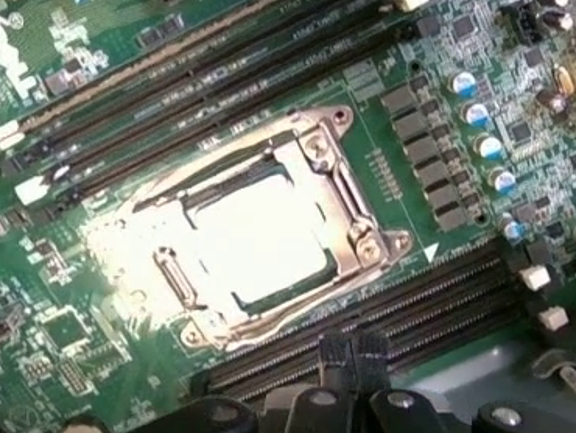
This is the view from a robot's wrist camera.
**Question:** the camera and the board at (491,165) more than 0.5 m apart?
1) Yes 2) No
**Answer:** 2

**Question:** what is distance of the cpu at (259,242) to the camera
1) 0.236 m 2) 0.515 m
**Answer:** 1

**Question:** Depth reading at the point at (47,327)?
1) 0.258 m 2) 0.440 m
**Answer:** 1

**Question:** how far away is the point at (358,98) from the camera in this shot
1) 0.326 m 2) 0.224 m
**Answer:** 2

